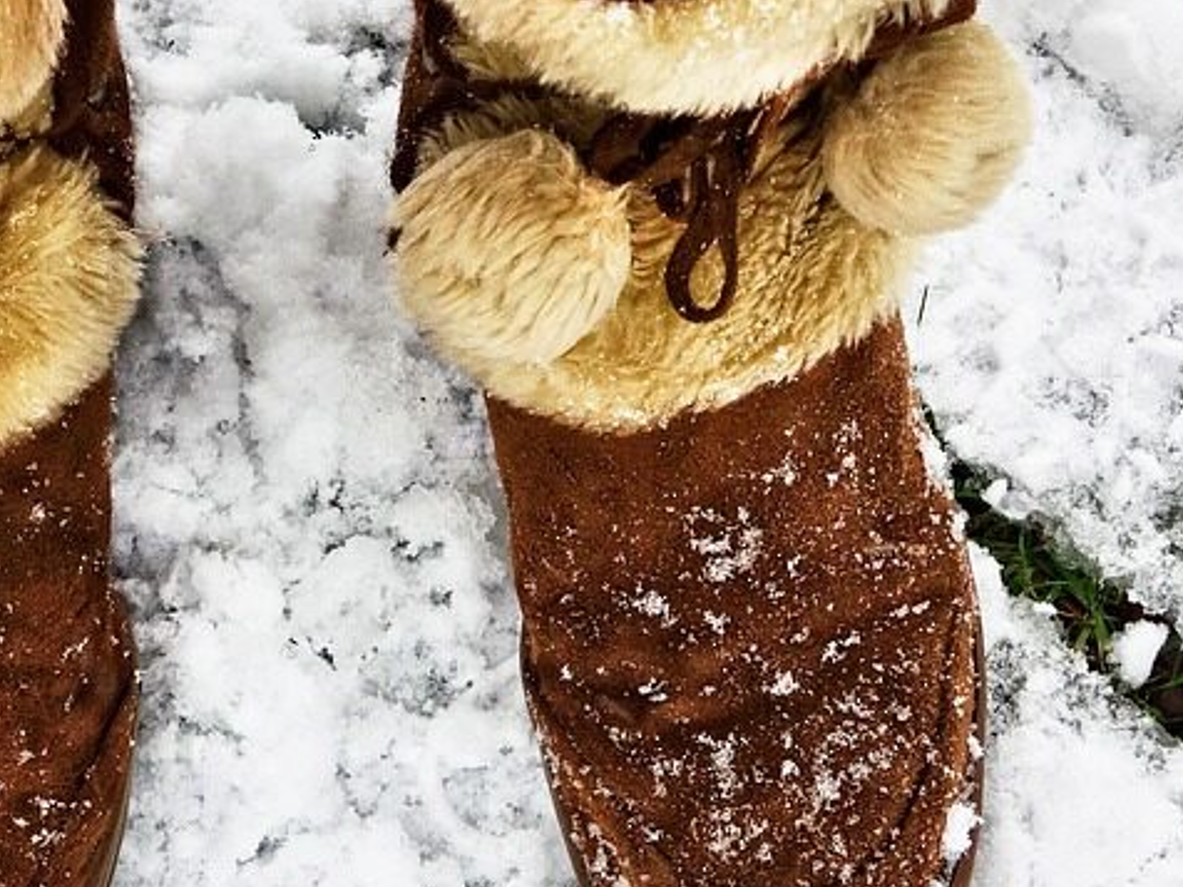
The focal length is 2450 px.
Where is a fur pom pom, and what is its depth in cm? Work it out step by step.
Position in the image: (510, 252)
Edges: (406, 306), (625, 190)
Size in pixels = √((625 − 406)² + (306 − 190)²) = 248 px
True size ≈ 5.4 cm
Distance = focal length × true size ÷ size in pixels = 2450 × 5.4 ÷ 248 = 53.3 cm
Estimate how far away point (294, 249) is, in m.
0.716
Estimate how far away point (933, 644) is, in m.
0.621
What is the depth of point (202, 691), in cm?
69.7
